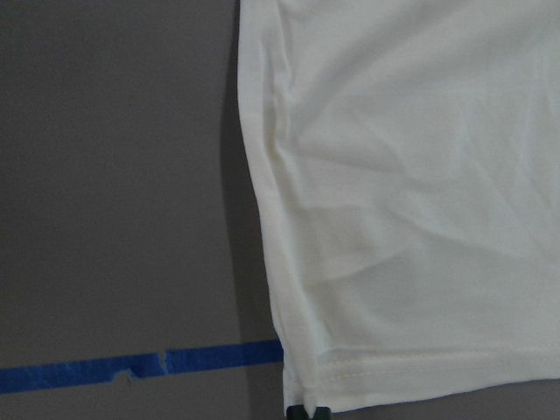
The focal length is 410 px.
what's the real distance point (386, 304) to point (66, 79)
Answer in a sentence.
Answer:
distance from point (386, 304) to point (66, 79) is roughly 6.6 inches
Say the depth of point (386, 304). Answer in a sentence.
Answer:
The z-distance from the camera to point (386, 304) is 7.5 inches.
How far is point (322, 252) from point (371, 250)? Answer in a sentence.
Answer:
Measured in 3D, the distance from point (322, 252) to point (371, 250) is 0.9 inches.
